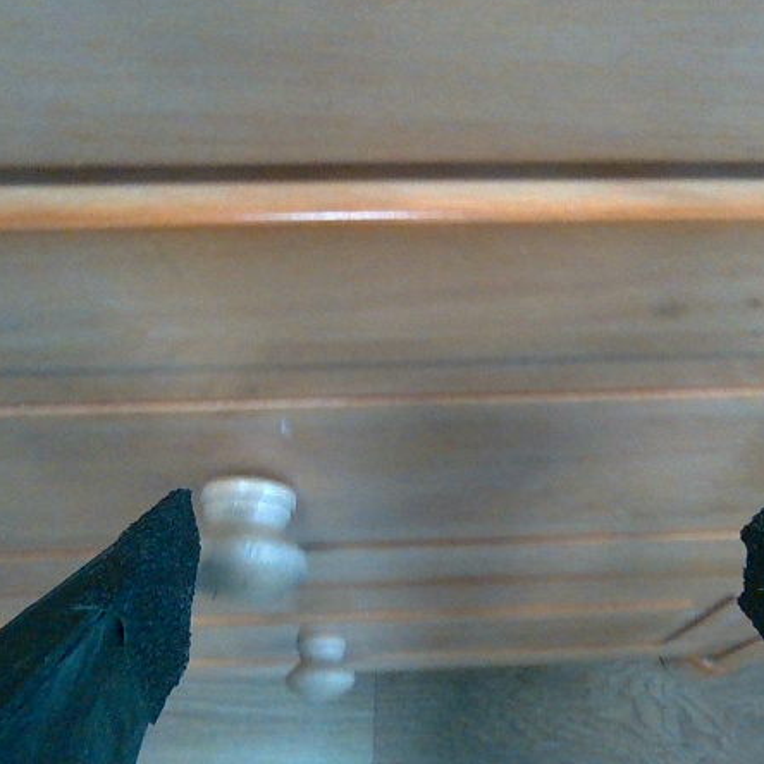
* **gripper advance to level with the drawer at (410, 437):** 2.0 centimetres
